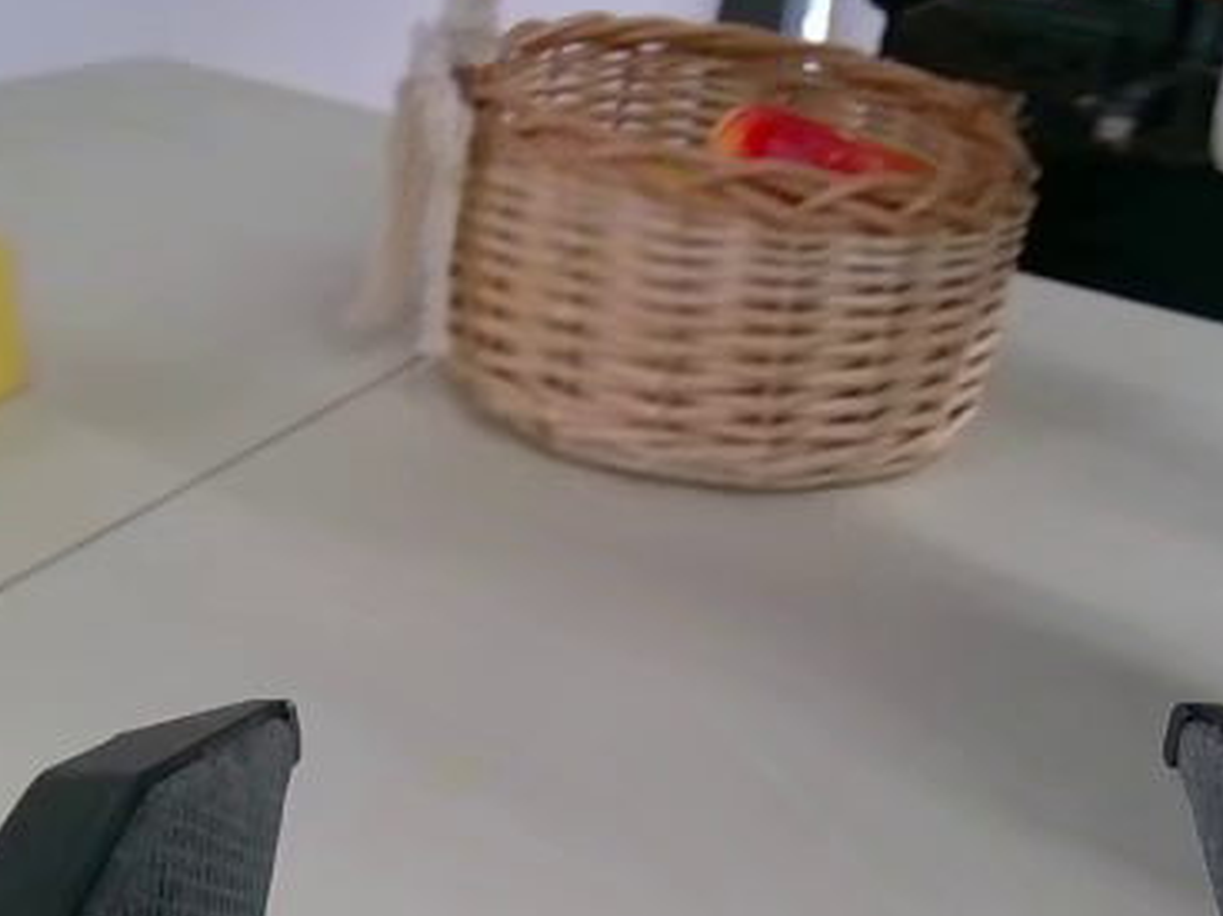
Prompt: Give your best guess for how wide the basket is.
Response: About 17.9 centimeters, judging by the image.

